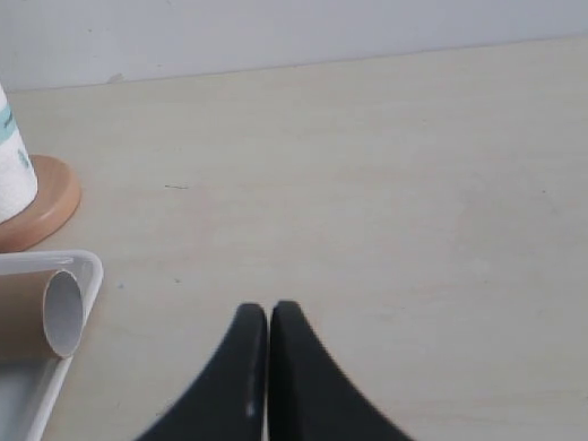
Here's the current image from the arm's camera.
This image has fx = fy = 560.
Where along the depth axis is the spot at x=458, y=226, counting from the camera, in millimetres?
about 403 mm
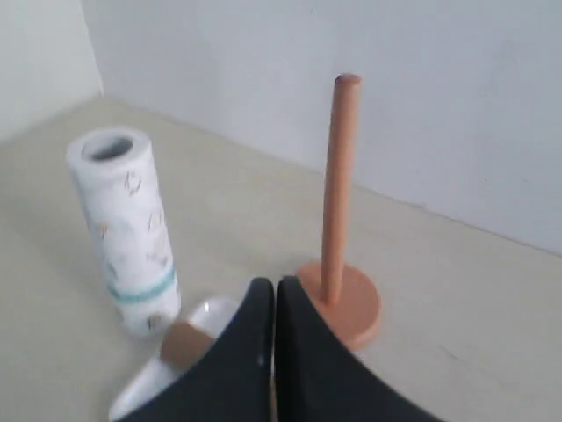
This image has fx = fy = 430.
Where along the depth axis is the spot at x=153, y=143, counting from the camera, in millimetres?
about 910 mm
